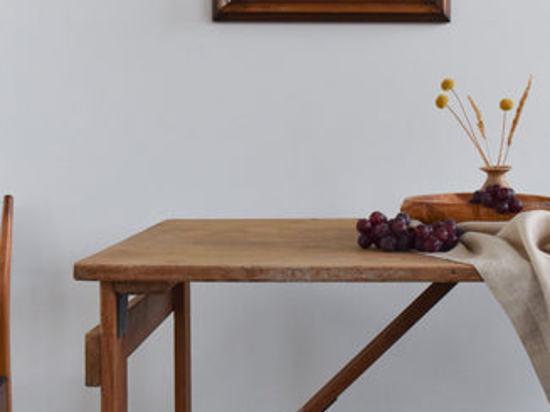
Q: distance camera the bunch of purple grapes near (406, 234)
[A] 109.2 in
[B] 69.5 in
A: B
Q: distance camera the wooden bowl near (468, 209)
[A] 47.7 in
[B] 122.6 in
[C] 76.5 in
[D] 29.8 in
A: C
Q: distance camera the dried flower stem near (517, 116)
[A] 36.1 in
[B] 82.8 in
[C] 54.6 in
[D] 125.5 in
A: B
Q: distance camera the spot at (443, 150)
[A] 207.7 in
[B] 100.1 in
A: B
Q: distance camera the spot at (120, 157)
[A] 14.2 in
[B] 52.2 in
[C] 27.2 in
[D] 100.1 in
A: D
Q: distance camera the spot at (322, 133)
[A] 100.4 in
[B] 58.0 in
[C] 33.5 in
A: A
